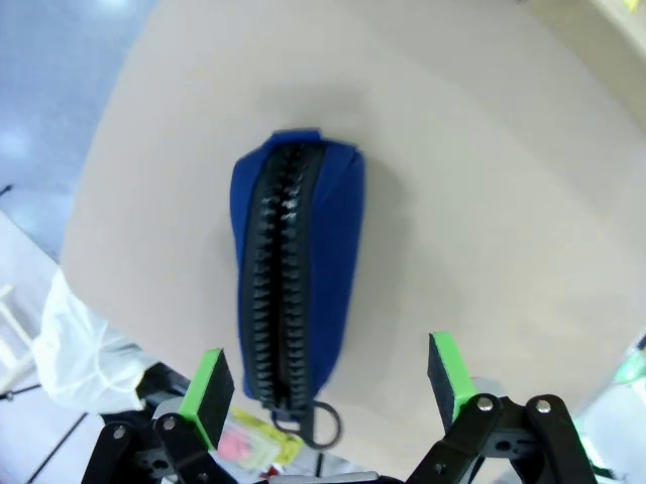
Question: How far is the pouch at 304,283 from me, looking through this camera?
Options: 84 centimeters | 42 centimeters | 21 centimeters | 166 centimeters
Answer: 21 centimeters

Question: Depth reading at the surface at 278,214?
Options: 37 centimeters | 11 centimeters | 68 centimeters | 20 centimeters
Answer: 20 centimeters

Question: So how far away from us is the surface at 79,61 in this picture?
Options: 115 centimeters | 56 centimeters | 80 centimeters | 40 centimeters
Answer: 115 centimeters

Question: The surface at 164,427 further away than the surface at 86,387?
Options: Yes | No
Answer: No

Question: What depth would a depth sensor at the camera report for the surface at 571,350?
Options: 53 centimeters | 31 centimeters
Answer: 31 centimeters

Question: depth of the surface at 12,290
Options: 634 centimeters | 312 centimeters | 1287 centimeters | 154 centimeters
Answer: 154 centimeters

Question: What depth would a depth sensor at the camera report for the surface at 361,233?
Options: 47 centimeters | 19 centimeters | 30 centimeters
Answer: 30 centimeters

Question: distance the surface at 79,61 and the pouch at 304,283
Options: 86 centimeters | 160 centimeters
Answer: 160 centimeters

